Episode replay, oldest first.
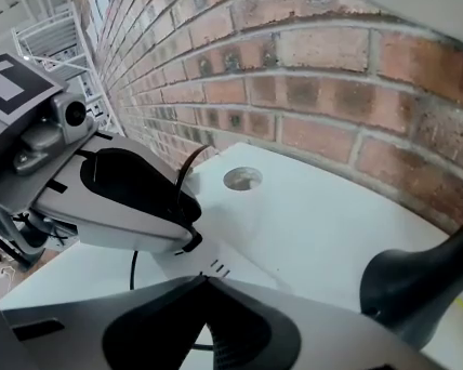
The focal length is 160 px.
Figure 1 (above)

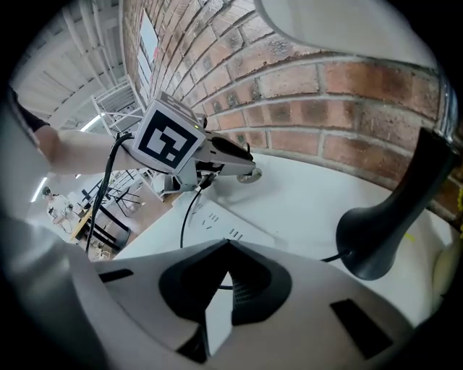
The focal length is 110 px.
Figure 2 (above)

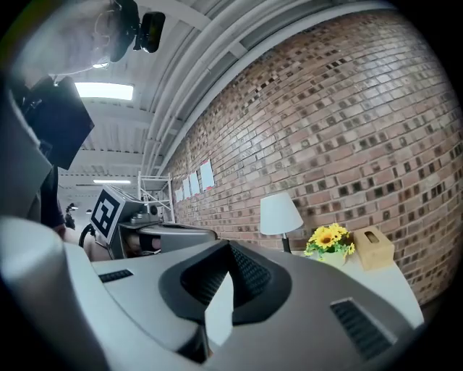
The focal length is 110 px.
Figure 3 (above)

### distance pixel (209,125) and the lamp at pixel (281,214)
116 centimeters

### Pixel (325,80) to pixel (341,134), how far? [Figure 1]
7 centimeters

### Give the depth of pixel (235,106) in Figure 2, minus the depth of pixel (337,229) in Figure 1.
10 centimeters

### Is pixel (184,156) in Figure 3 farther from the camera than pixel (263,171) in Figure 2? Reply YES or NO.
YES

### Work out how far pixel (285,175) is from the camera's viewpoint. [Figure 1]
24 centimeters

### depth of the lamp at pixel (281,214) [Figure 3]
43 centimeters

